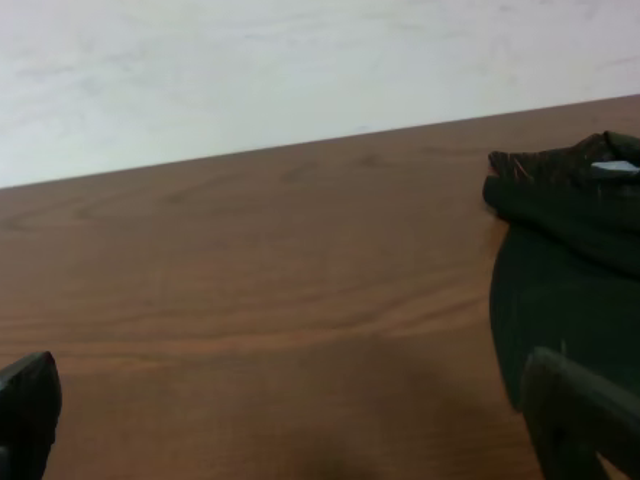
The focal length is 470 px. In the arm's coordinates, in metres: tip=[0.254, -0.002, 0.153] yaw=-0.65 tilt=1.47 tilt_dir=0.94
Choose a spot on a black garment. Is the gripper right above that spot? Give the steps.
Black garment: pixel (624, 283)
Where the gripper would land: below the picture
Offset right in the picture ~ 0.200 m
Offset up in the picture ~ 0.183 m
Picture right, in the arm's axes = (cos(yaw), sin(yaw)) = (cos(-0.65), sin(-0.65)) = (0.796, -0.605)
Picture up, in the arm's axes = (-sin(yaw), cos(yaw)) = (0.605, 0.796)
Move = offset right * picture right + offset up * picture up = 0.200 * (0.796, -0.605) + 0.183 * (0.605, 0.796) = (0.270, 0.025) m
New position = tip + move = (0.254, -0.002) + (0.270, 0.025) = (0.524, 0.023) m
Distance to move = sqrt(0.270**2 + 0.025**2) = 0.271 m
Lined up (within 0.02 m)? 0.271 >= 0.02, so no
